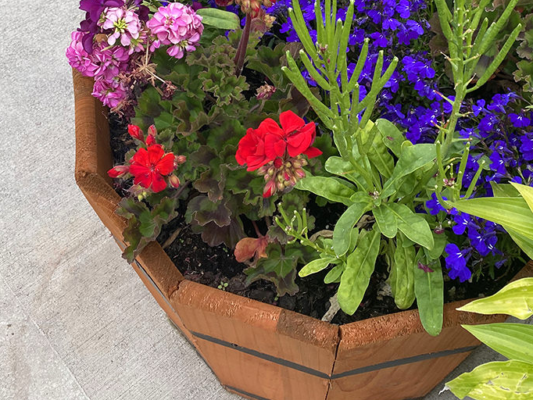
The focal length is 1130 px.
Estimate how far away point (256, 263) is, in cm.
96.0
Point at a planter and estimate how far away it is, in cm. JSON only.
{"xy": [280, 333], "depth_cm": 92.9}
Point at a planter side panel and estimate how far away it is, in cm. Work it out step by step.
Position in the image: (260, 348)
Endpoints: (174, 296), (327, 387)
Size in pixels = sqrt((327 - 174)^2 + (387 - 296)^2) = 178 px
Actual size: about 15.4 cm
Distance = focal length * actual size / size in pixels = 1130 * 15.4 / 178 = 97.8 cm
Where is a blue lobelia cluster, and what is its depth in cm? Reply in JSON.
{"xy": [426, 105], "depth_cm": 103.8}
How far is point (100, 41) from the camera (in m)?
0.917
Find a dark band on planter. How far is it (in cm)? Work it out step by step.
Position in the image: (334, 375)
Endpoints: (189, 333), (473, 349)
Size in pixels = sqrt((473 - 189)^2 + (349 - 333)^2) = 284 px
Actual size: about 24.7 cm
Distance = focal length * actual size / size in pixels = 1130 * 24.7 / 284 = 98.3 cm
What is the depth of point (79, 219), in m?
1.339
